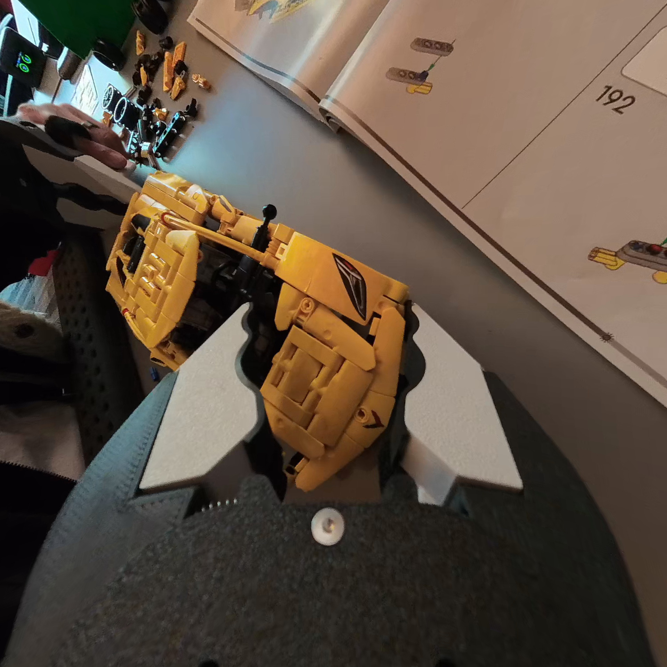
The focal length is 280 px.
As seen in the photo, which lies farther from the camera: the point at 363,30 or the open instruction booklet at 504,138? The point at 363,30
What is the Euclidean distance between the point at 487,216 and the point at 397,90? 81 mm
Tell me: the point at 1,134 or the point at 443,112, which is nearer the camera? The point at 443,112
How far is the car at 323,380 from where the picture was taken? 127 mm
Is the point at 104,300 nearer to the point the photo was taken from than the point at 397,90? No
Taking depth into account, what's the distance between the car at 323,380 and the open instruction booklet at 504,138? 136 mm
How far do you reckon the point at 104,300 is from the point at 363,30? 346 mm
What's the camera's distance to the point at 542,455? 65 mm
